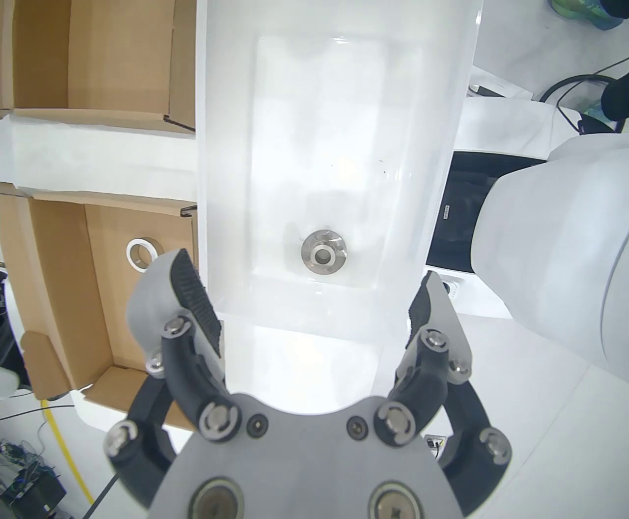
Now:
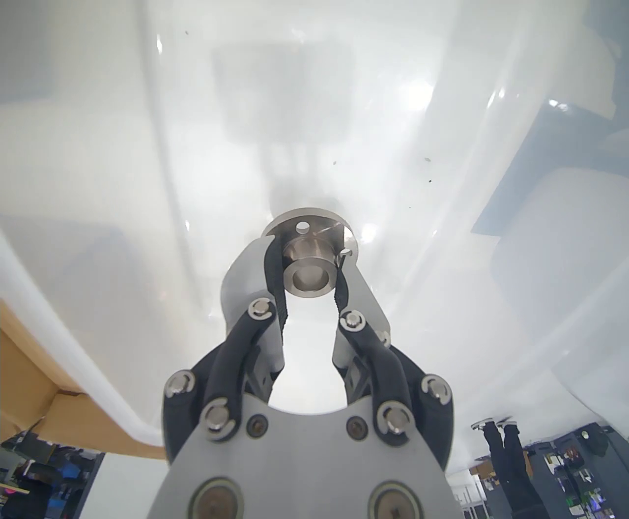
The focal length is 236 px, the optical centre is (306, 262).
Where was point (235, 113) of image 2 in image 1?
[285, 144]
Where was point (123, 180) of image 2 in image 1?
[225, 178]
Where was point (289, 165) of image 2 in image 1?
[309, 168]
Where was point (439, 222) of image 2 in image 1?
[397, 199]
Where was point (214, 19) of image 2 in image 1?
[280, 108]
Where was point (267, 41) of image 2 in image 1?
[301, 115]
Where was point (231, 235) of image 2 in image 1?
[276, 210]
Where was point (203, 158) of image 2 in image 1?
[267, 166]
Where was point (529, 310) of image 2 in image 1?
[499, 281]
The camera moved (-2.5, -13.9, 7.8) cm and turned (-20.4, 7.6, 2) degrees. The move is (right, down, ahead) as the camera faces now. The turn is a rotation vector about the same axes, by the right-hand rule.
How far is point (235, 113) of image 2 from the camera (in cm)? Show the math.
Same point in image 1: (285, 144)
Lens distortion: small
With the camera's turn undone = (285, 144) rotated by (20.4, -7.6, -2) degrees = (233, 5)
Disparity in y = 5 - 113 = -108 px
Pixels from centre = 5 - 262 = -257 px
Depth = (focal length * move down - pixels from centre * move ahead) / disparity = (236 * (-13.9) - (-257) * 7.8) / (-108) = (-3280.4 - (-2004.6)) / (-108) = -1275.8 / (-108) = 11.8 cm
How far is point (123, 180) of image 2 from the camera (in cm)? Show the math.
Same point in image 1: (225, 178)
Lens distortion: too large to triangulate
Estimated depth ~ 14.0 cm
